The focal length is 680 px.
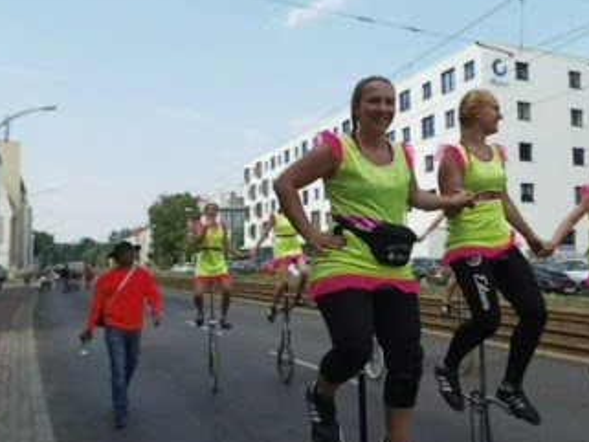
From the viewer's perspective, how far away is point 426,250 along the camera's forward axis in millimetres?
54355

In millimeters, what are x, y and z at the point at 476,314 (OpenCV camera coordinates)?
(1081, 554, 3949)

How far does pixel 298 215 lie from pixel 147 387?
7144 millimetres

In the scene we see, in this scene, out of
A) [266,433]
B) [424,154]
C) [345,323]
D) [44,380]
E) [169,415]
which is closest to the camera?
[345,323]

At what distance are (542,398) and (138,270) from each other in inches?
195

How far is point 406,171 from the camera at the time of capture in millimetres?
3468

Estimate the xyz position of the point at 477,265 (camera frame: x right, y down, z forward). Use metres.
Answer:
(1.11, 0.27, 4.02)

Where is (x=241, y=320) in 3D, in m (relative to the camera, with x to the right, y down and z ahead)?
(-1.43, 2.75, 19.23)

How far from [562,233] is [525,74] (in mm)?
49596

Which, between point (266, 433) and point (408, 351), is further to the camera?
point (266, 433)

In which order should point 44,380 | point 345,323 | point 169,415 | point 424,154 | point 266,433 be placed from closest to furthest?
point 345,323
point 266,433
point 169,415
point 44,380
point 424,154

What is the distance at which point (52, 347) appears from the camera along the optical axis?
15557mm

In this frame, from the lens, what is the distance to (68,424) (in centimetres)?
770

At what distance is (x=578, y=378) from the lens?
28.6ft

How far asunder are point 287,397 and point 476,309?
4.92m

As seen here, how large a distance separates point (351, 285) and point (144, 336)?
46.4ft

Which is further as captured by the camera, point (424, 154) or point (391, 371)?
point (424, 154)

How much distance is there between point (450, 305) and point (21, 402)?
18.3 feet

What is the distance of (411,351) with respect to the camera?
330 centimetres

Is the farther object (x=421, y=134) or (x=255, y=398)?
(x=421, y=134)

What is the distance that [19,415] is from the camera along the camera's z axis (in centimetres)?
808

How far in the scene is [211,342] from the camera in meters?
9.58

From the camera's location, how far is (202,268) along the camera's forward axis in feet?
35.4
